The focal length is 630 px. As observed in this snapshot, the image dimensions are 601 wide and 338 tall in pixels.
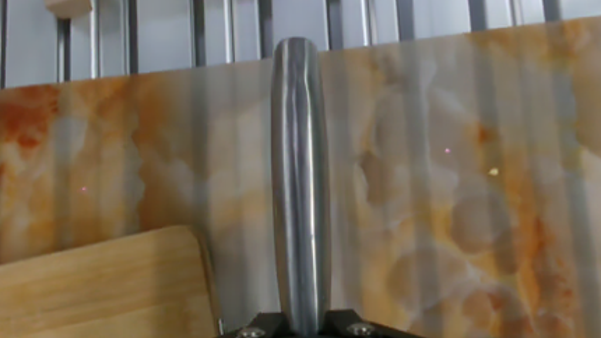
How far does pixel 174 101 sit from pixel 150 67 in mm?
26

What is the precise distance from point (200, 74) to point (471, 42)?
0.155 m

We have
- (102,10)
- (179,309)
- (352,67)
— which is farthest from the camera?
(102,10)

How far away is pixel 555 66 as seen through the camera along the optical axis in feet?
1.121

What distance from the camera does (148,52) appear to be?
371mm

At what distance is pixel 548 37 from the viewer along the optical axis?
0.344 meters

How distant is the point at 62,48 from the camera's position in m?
0.377

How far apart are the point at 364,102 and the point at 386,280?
0.098 metres

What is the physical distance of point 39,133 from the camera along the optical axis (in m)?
0.369

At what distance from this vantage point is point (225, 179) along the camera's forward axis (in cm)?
35.4

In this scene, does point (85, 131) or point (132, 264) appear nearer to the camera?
point (132, 264)

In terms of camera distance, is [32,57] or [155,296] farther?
[32,57]

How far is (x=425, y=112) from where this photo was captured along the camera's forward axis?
34.6cm

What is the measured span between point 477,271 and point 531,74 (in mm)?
111

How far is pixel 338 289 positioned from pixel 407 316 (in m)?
0.038

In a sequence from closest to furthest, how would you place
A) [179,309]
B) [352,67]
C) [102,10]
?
1. [179,309]
2. [352,67]
3. [102,10]

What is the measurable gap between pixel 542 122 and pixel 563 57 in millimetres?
38

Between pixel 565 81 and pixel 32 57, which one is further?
pixel 32 57

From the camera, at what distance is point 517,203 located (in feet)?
1.096

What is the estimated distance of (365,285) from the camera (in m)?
0.337

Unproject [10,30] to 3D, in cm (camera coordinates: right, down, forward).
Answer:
(-17.4, -8.4, 38.2)

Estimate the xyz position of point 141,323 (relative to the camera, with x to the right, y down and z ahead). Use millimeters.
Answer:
(-82, 79, 329)

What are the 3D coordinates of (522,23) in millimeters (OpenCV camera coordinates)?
(123, -81, 348)
